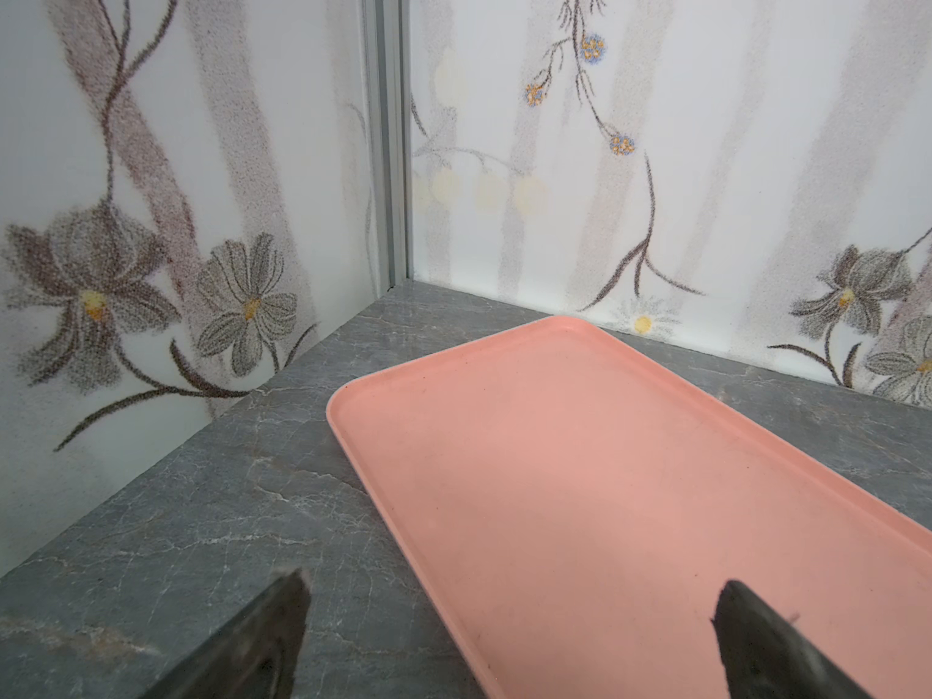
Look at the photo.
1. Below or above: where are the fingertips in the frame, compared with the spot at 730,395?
The fingertips appear below the spot at 730,395 in the frame.
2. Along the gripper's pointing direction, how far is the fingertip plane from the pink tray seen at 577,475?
15 cm ahead.
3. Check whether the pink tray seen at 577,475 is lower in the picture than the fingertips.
No.
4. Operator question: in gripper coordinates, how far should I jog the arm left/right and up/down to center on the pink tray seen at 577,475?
Move 5 cm to the right and 10 cm down.
